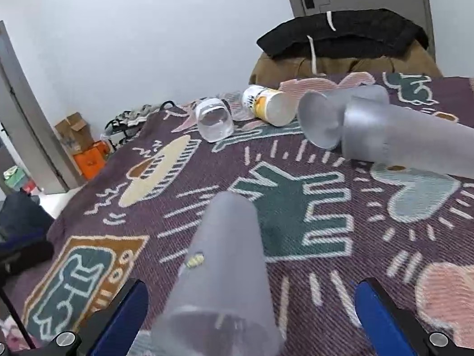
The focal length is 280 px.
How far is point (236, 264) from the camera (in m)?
0.189
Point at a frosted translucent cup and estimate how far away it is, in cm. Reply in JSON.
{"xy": [226, 292], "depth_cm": 16.2}
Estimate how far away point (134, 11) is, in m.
1.534
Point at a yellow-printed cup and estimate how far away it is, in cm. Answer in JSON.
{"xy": [271, 105], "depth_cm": 45.5}
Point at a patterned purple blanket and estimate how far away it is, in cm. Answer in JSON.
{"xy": [471, 238], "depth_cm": 20.2}
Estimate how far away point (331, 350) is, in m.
0.182
